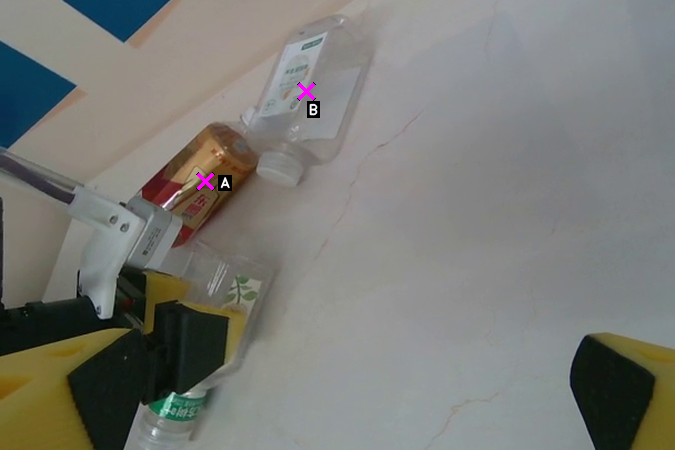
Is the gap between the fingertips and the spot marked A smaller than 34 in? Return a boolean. True
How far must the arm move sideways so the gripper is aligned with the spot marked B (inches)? 1.8 to the left
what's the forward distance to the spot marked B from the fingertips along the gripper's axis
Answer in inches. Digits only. 12.5
